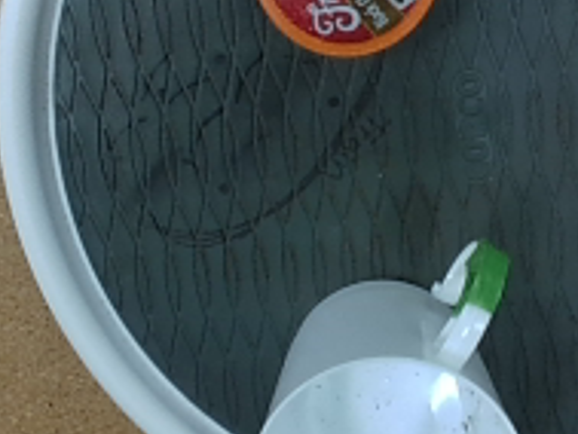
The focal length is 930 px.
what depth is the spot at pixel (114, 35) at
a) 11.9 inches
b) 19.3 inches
a

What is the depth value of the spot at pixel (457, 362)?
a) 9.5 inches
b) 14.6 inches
a

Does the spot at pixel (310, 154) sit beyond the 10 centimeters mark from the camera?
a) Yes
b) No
a

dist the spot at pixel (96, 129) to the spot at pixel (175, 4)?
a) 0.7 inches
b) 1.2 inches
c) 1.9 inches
c

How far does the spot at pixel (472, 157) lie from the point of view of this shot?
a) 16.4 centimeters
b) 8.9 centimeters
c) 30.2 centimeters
c

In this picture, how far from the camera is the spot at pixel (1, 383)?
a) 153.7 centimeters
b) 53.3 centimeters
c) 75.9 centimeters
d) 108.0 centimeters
b

